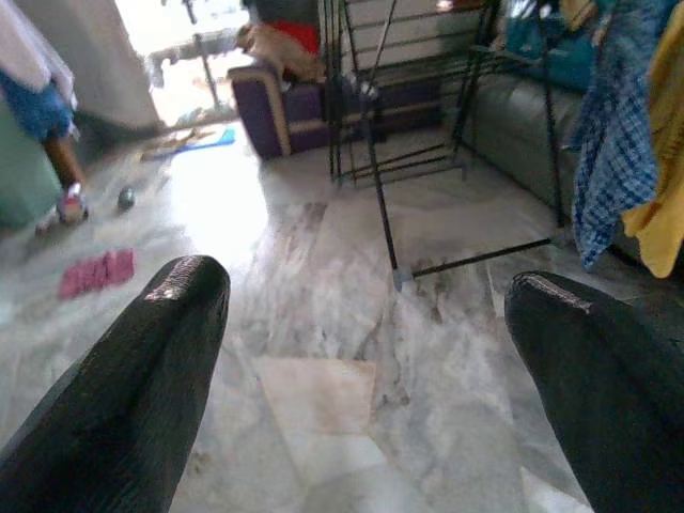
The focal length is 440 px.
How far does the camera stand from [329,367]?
3.388 ft

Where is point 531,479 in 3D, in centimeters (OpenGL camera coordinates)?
(33.6, -40.3, -77.4)

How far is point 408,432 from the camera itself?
2.862ft

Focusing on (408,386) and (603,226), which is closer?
(603,226)

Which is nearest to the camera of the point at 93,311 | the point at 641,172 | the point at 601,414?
the point at 601,414

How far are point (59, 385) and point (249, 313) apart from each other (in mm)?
1198

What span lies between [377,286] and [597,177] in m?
0.670

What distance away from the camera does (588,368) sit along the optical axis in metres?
0.071

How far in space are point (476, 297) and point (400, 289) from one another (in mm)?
209

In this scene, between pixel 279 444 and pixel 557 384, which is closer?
pixel 557 384

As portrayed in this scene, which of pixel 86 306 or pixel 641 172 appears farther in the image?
pixel 86 306

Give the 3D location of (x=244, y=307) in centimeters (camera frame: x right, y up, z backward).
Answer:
(-29.3, -15.0, -125.9)

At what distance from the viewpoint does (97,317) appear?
4.298ft

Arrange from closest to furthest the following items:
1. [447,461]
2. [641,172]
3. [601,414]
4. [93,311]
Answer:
[601,414]
[641,172]
[447,461]
[93,311]

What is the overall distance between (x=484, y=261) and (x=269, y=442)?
0.796 meters

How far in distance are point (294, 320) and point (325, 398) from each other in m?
0.280

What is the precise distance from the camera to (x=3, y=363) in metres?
1.197

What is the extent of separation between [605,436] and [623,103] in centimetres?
75.4

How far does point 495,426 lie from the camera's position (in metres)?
0.860

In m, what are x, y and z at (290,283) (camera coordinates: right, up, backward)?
(-0.168, -0.086, -1.323)

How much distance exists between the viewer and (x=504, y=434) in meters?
0.846

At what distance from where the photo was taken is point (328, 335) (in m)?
1.122

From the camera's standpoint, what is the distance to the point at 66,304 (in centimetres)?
139.3
